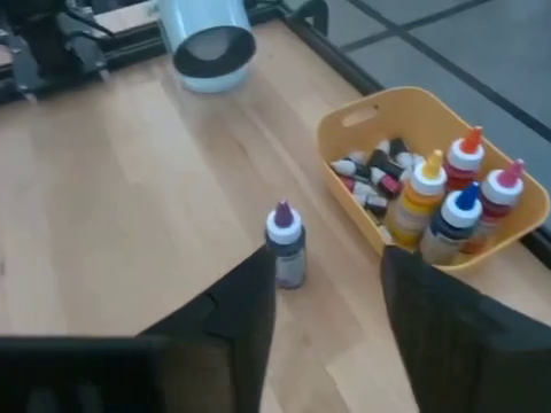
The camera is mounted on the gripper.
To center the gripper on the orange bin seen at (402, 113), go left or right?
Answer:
Hmm, right.
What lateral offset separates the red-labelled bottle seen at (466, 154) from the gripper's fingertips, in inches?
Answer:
Should be 6 in to the right.
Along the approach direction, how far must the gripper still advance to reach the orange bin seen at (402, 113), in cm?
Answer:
35 cm along the approach axis.
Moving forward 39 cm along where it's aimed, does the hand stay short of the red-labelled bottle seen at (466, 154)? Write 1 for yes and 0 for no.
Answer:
0
